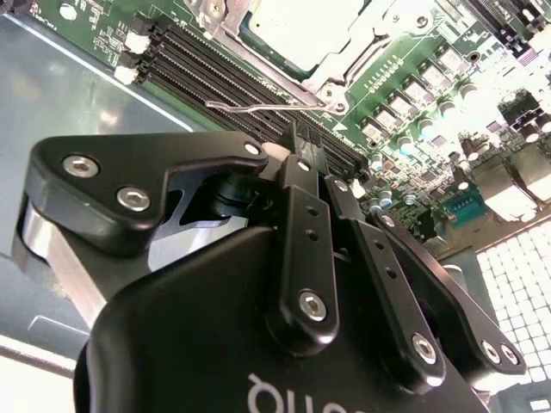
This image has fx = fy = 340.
> What's the depth to the spot at (410, 24) (cm)? Answer in a sentence.
The camera is 15.8 cm from the spot at (410, 24).
> What's the depth of the spot at (497, 331) in this frame (cm)? Answer in a sentence.
It's 9.9 cm away.
> Need to know the nearer one: the spot at (344, 301) or the spot at (283, 186). Answer in a sentence.
Pretty sure it's the spot at (344, 301).
> What is the distance between the camera and the spot at (188, 66) (cm)? Answer in a sentence.
The depth is 18.8 cm.
> Is the spot at (295, 107) less than 50 cm away from where the picture was taken?
Yes
> How far away does the spot at (503, 342) sit from the point where this was shot (cm)? Tell me briefly.
Estimated at 9.6 cm.
> Checking: how far is the spot at (188, 66) from the spot at (283, 186) (cm)? Answer in a sentence.
It comes to 11.6 cm.
